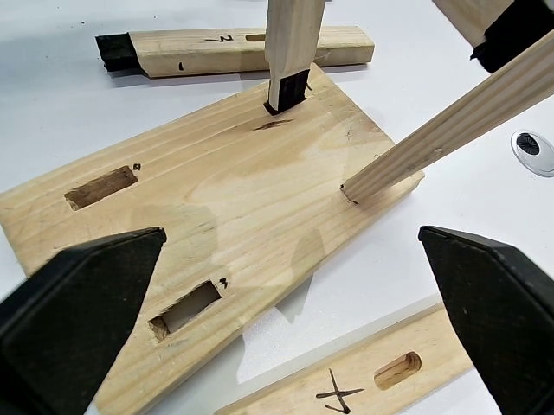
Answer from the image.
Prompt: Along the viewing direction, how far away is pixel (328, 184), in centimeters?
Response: 18.4 centimeters or so.

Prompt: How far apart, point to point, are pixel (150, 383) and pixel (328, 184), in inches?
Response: About 6.0 inches.

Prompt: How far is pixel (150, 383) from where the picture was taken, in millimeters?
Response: Maybe 125 millimeters.

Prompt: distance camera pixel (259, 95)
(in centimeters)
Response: 20.9 centimeters from the camera.

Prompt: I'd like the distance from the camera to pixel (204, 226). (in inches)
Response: Pixel (204, 226) sits about 6.3 inches away.

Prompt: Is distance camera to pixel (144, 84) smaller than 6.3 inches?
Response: no

